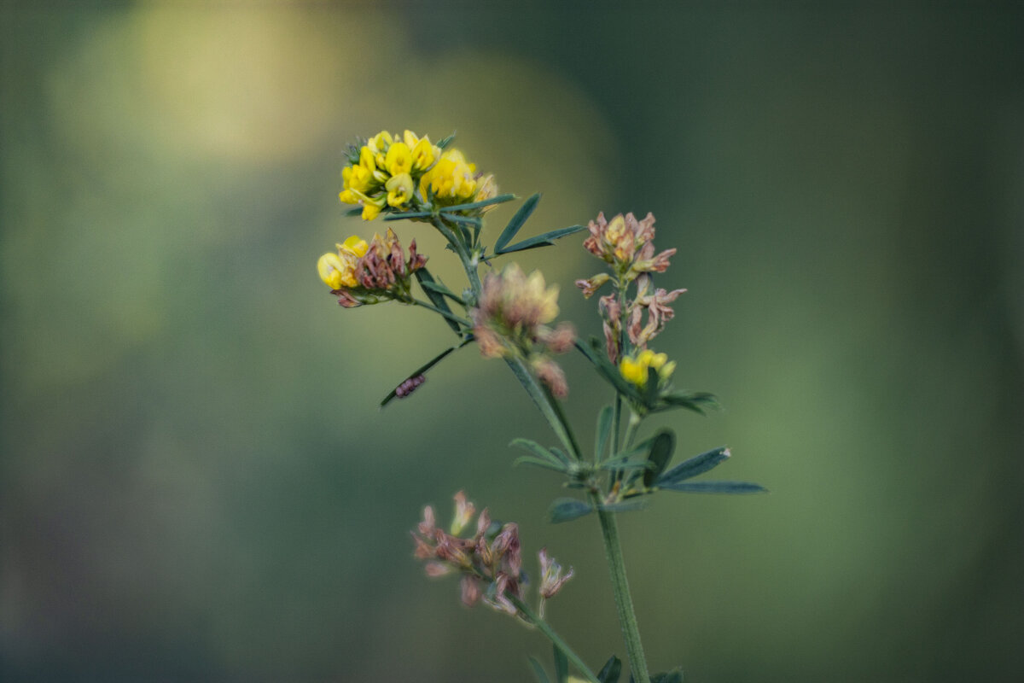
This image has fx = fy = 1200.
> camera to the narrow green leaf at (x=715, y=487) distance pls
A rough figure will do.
~183 millimeters
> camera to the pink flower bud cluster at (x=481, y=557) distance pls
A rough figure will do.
~190 millimeters
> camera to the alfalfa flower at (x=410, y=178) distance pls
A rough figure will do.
~188 millimeters
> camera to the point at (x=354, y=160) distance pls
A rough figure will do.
~194 millimeters
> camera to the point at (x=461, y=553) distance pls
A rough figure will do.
~190 millimeters
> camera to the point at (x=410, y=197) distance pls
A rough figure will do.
~187 millimeters
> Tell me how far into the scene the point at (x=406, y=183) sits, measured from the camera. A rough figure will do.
~186 millimeters
